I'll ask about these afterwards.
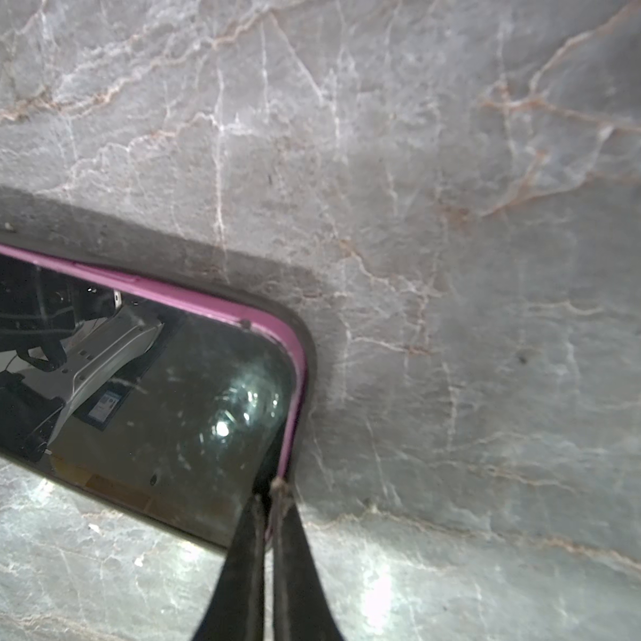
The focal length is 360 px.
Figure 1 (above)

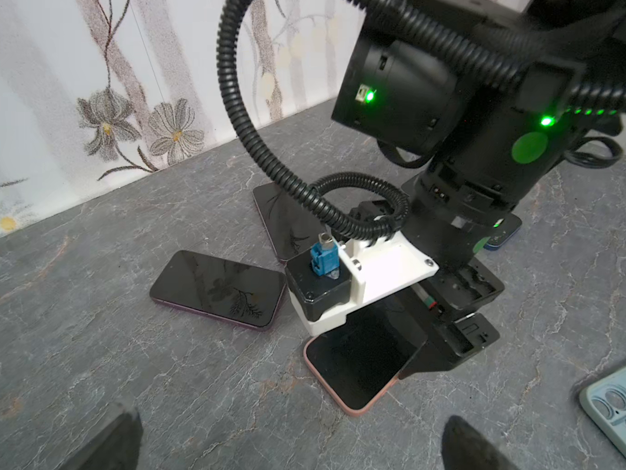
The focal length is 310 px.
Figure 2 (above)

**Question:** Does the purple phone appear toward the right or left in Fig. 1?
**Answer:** Left.

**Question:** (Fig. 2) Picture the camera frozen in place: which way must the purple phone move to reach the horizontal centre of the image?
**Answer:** Right.

